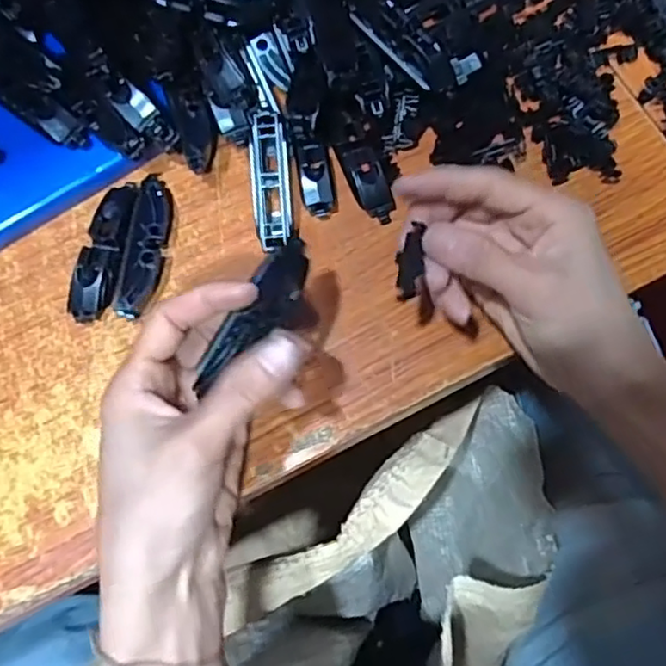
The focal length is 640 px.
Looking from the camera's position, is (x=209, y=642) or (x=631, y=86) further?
(x=631, y=86)

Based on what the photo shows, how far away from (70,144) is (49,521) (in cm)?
19.5

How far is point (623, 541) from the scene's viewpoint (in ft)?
1.44

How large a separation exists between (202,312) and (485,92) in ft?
0.69

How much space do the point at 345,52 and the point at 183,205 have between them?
12.4cm

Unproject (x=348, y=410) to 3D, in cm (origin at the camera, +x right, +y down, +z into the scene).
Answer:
(0.9, 3.9, 33.2)

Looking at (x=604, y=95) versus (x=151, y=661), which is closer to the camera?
(x=151, y=661)

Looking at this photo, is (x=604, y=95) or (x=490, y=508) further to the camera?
(x=490, y=508)

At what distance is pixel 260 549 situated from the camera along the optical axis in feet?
1.84

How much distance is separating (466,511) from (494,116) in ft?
1.10

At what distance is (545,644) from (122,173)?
395mm

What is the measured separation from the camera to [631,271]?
0.34 meters

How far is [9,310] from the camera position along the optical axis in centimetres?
35.3

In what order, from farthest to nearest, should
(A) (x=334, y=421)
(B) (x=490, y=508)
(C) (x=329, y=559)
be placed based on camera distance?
(B) (x=490, y=508) → (C) (x=329, y=559) → (A) (x=334, y=421)

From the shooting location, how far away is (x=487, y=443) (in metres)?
0.49

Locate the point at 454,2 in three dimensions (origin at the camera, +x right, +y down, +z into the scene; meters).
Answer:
(0.073, -0.197, 0.365)

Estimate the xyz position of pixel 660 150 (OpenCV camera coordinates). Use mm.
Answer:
(193, -108, 364)

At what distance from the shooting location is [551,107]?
361 mm

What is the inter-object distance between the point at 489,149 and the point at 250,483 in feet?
0.73

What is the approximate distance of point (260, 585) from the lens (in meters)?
0.42

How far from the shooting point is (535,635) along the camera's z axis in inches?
17.44

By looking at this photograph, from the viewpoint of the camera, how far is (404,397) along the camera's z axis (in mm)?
332

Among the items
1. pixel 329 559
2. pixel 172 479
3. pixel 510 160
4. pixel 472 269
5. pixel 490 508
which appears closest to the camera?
pixel 172 479
